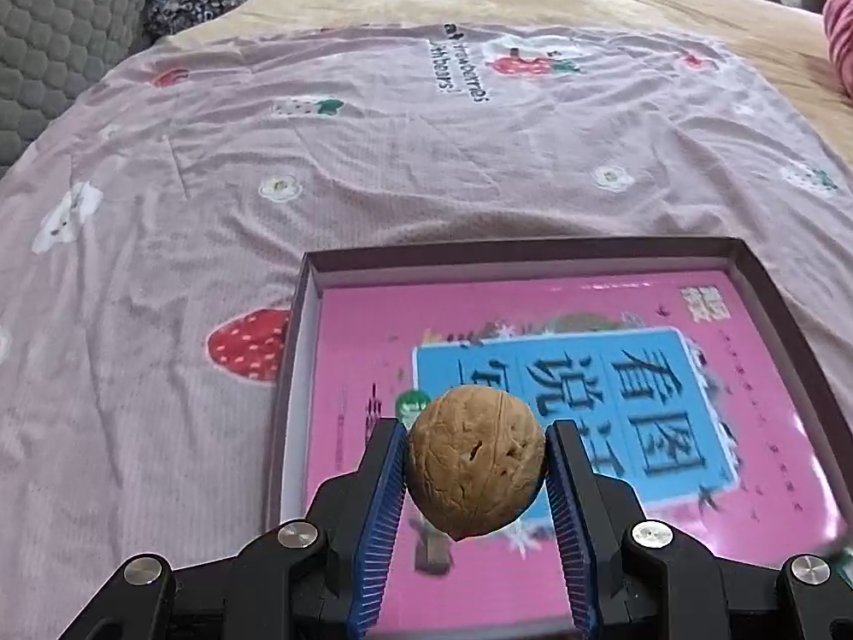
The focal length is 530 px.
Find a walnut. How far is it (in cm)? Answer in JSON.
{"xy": [477, 446], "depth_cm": 10.7}
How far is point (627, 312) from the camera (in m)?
0.337
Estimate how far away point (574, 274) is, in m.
0.355
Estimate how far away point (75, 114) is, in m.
0.487
